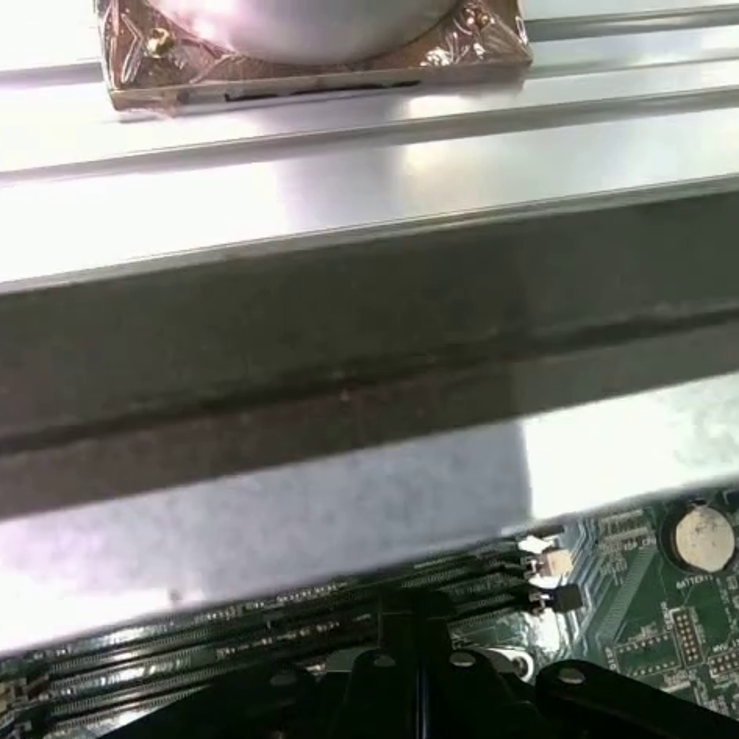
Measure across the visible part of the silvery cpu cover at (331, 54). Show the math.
Real size ≈ 15.7 cm
Edge pixels: (103, 54), (530, 54)
Size in pixels = 530 - 103 = 427 px
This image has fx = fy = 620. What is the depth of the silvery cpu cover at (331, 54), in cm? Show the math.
Distance = focal length * real size / size in pixels = 620 * 15.7 / 427 = 22.8 cm
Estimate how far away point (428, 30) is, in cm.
23.3
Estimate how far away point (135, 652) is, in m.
0.17
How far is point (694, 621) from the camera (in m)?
0.19
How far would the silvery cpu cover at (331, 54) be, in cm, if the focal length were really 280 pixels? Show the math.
Distance = focal length * real size / size in pixels = 280 * 15.7 / 427 = 10.3 cm
